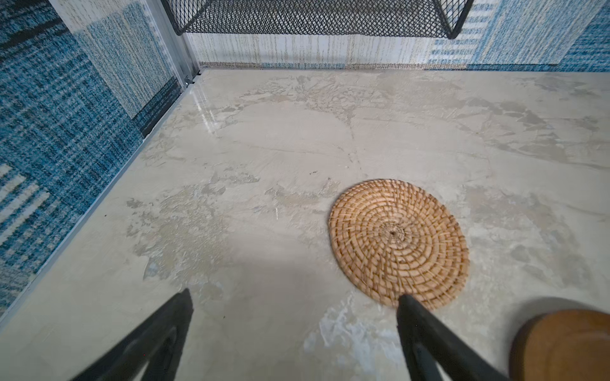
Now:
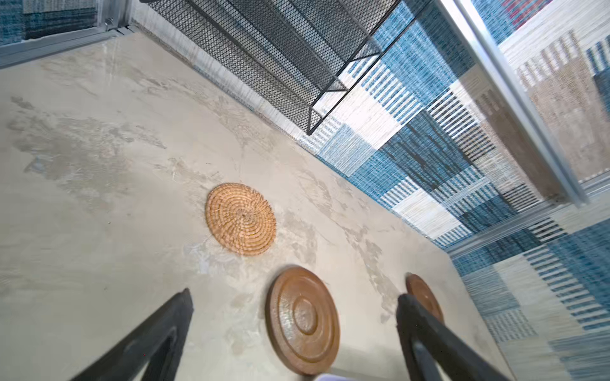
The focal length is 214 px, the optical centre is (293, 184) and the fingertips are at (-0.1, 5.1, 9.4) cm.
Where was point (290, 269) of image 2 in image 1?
[541, 319]
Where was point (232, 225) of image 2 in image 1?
[381, 260]
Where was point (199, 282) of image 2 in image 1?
out of view
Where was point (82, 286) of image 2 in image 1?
out of view
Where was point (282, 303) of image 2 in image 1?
out of view
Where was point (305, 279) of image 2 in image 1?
[596, 338]
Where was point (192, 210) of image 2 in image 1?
[314, 254]
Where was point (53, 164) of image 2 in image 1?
[163, 258]
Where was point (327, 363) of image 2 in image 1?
out of view
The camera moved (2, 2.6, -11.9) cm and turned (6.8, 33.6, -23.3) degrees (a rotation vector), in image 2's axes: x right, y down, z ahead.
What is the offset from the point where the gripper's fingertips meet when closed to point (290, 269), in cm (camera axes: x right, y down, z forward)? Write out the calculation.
Match in image 1: (541, 319)
Lens distortion: small
Corrected for the turn = (541, 319) rotated by (-6.8, -33.6, 23.3) degrees = (310, 358)
Disparity in y = 358 - 269 = 89 px
Pixels from centre = 358 - 184 = 174 px
Depth = (focal length · move down - pixels from centre · move ahead) / disparity = (214 · 2.6 - 174 · (-11.9)) / 89 = (556.4 - (-2070.6)) / 89 = 2627 / 89 = 29.5 cm
Right of the camera ≈ -0.4 cm
Down from the camera ≈ 11.1 cm
From the fingertips = (right, down, depth) - fingertips = (-0.4, 11.1, 29.5) - (-0.1, 5.1, 9.4) = (-0.3, 6.0, 20.1) cm
Would the fingertips close on that exact spot? no
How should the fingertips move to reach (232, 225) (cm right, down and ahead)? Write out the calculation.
Match in image 1: (381, 260)
Lens distortion: small
Corrected for the turn = (381, 260) rotated by (-6.8, -33.6, 23.3) degrees = (211, 292)
Disparity in y = 292 - 225 = 67 px
Pixels from centre = 292 - 184 = 108 px
Depth = (focal length · move down - pixels from centre · move ahead) / disparity = (214 · 2.6 - 108 · (-11.9)) / 67 = (556.4 - (-1285.2)) / 67 = 1841.6 / 67 = 27.5 cm
Right of the camera ≈ -7.8 cm
Down from the camera ≈ 5.0 cm
From the fingertips = (right, down, depth) - fingertips = (-7.8, 5.0, 27.5) - (-0.1, 5.1, 9.4) = (-7.7, -0.1, 18.1) cm
Would the fingertips close on that exact spot? no
